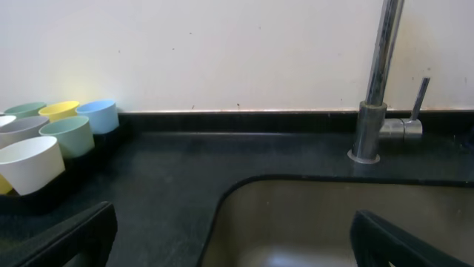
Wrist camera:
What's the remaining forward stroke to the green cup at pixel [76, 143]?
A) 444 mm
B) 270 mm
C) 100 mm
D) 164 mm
B) 270 mm

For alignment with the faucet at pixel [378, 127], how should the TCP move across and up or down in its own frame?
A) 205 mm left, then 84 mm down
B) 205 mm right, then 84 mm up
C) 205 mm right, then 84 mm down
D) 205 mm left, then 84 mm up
C) 205 mm right, then 84 mm down

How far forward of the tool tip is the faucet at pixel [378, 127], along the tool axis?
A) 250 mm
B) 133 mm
A) 250 mm

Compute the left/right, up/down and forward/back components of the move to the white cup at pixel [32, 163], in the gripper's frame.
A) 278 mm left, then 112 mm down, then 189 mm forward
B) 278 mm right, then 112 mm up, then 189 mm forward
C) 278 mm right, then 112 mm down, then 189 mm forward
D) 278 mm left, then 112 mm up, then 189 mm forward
A) 278 mm left, then 112 mm down, then 189 mm forward

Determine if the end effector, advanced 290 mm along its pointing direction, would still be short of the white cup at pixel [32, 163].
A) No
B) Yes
A) No

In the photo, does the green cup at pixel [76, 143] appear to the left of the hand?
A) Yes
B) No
A) Yes

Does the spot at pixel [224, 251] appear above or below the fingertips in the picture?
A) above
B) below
B) below

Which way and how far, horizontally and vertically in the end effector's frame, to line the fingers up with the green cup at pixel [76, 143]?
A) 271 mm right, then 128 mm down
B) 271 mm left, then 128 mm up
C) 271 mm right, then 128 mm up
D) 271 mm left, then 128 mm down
D) 271 mm left, then 128 mm down

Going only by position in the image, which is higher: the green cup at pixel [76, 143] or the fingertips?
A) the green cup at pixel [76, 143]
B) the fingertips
A) the green cup at pixel [76, 143]

